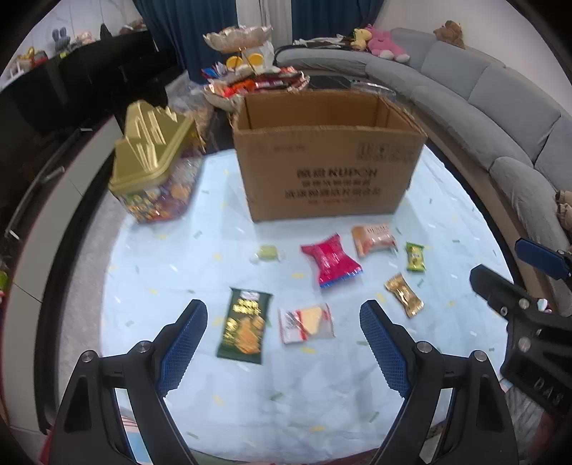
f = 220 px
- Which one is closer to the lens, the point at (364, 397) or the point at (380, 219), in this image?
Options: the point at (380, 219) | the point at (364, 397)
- the point at (364, 397)
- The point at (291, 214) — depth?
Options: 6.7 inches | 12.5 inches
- 12.5 inches
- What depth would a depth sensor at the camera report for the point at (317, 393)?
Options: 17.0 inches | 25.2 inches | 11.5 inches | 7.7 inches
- 7.7 inches
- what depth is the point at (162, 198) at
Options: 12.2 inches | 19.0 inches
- 12.2 inches
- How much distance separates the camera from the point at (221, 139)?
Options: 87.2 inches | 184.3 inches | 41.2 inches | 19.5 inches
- 19.5 inches
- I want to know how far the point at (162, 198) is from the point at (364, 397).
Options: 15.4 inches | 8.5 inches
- 15.4 inches
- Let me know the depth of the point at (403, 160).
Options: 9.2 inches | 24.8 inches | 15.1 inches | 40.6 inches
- 9.2 inches
